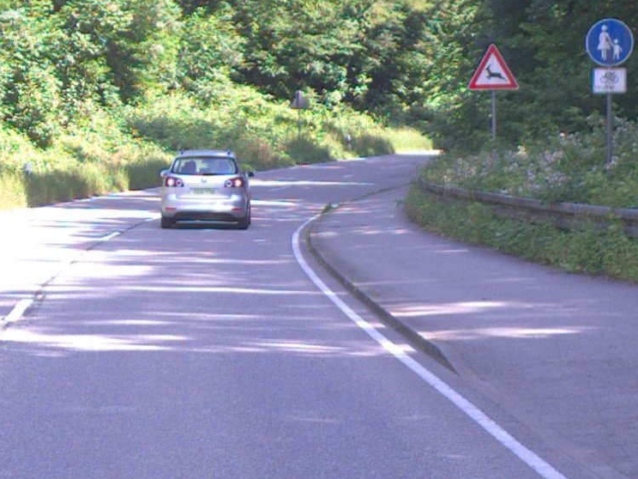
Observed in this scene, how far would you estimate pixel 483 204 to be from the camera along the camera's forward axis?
152 ft

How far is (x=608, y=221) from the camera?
33800mm

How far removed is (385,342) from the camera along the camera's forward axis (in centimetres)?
2580

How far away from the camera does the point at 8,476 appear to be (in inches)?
578

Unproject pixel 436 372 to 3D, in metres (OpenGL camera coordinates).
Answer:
(0.90, -1.00, -22.57)

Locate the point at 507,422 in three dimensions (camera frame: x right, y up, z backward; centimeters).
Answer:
(118, -113, -1846)

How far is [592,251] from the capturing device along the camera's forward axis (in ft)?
116

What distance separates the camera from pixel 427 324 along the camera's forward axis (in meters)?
26.9

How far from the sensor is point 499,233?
43624mm

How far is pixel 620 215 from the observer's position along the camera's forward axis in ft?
112

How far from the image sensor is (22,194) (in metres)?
66.5

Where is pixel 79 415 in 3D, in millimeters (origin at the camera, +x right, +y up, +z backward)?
(-1504, -1093, -18411)
